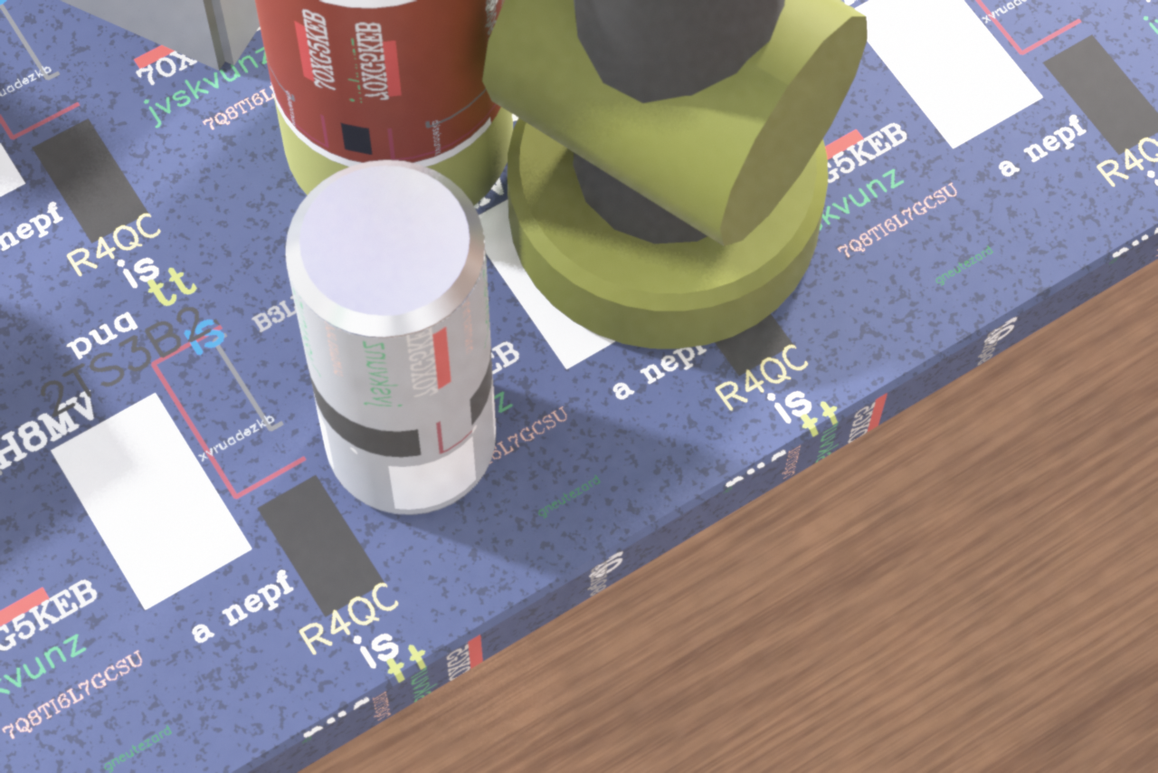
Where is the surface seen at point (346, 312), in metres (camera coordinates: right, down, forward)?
(-0.061, -0.019, 0.664)

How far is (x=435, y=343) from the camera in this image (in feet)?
2.221

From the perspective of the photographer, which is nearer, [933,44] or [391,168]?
[391,168]

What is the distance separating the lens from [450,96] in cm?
75.9

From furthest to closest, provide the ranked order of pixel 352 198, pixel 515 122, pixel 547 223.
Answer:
pixel 515 122 > pixel 547 223 > pixel 352 198

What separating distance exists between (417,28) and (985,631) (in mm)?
1132

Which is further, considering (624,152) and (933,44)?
(933,44)

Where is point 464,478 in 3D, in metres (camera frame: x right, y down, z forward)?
(-0.035, 0.028, 0.770)

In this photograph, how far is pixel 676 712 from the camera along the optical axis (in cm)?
174.1

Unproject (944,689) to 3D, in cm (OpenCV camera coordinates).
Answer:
(25.2, 20.8, 174.9)

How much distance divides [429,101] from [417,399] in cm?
10.3

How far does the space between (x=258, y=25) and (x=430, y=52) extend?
0.142 metres

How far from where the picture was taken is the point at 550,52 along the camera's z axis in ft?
2.353

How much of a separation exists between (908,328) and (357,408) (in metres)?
0.197

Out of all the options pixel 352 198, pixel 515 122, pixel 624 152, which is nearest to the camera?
pixel 352 198

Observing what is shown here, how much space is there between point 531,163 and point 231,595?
0.163 meters

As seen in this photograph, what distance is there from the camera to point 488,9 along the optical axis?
0.739 m

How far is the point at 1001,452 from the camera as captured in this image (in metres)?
1.823

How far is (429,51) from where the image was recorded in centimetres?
73.2

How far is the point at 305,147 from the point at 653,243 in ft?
0.373

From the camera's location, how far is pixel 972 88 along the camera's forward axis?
0.849 m

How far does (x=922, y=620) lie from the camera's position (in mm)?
1770
